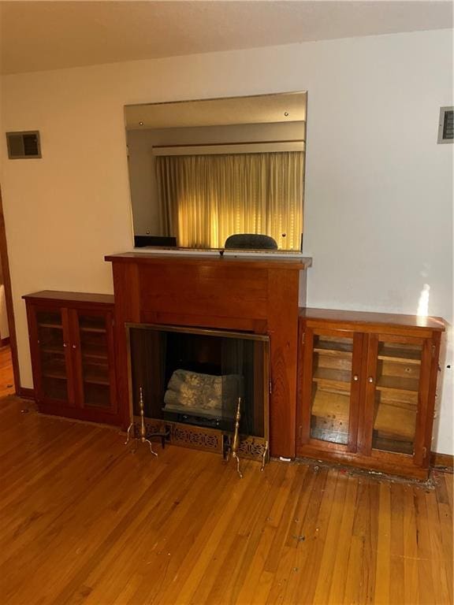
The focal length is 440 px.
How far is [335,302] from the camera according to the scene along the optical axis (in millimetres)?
2656

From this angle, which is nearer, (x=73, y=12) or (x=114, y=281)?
(x=73, y=12)

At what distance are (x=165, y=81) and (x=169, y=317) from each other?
1.45 meters

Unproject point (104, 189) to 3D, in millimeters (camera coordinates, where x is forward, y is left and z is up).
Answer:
(3004, 835, 770)

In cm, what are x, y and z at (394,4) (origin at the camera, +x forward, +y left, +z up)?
(193, -73, 131)

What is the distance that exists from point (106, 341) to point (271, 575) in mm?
1764

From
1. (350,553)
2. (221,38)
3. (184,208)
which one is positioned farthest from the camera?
(184,208)

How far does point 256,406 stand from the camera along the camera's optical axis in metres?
2.65

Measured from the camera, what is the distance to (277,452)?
267cm

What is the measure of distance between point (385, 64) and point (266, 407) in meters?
1.98

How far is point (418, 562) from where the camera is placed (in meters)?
1.91

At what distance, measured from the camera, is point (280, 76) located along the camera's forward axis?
2.49 meters

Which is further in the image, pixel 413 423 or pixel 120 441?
pixel 120 441

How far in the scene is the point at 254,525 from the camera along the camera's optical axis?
2.13m

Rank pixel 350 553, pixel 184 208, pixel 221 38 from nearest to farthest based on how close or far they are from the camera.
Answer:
1. pixel 350 553
2. pixel 221 38
3. pixel 184 208

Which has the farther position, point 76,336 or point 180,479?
point 76,336

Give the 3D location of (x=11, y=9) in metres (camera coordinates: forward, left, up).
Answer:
(1.97, 0.96, 1.31)

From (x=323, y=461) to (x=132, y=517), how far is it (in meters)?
1.14

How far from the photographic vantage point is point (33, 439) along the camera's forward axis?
293cm

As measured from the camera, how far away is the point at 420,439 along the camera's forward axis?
7.82ft

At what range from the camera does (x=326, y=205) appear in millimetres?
2555

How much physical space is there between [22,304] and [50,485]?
1509mm

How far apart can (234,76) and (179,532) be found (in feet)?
8.11
